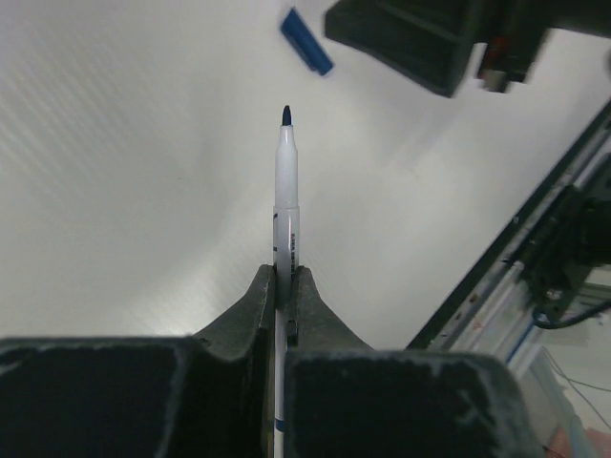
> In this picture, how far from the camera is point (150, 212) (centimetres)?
19.4 cm
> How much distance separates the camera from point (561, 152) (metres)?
0.367 m
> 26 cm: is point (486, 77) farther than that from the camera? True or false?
false
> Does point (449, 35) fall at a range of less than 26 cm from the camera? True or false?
true
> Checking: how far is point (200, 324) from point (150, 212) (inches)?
2.7 in
